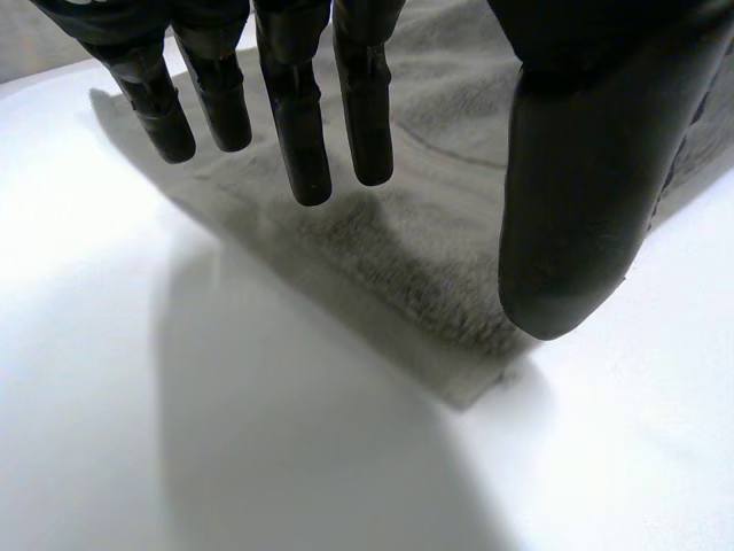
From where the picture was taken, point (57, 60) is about 24.5in away.
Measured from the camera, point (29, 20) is 23.2in away.
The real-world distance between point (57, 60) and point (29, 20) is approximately 2.0in.
